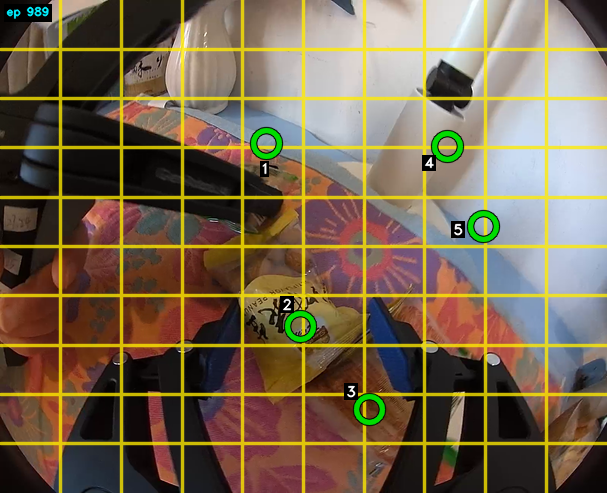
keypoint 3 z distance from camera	8.7 centimeters
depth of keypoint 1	19.9 centimeters
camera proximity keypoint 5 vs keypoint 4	keypoint 4
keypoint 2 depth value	9.3 centimeters
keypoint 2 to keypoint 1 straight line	16.9 centimeters
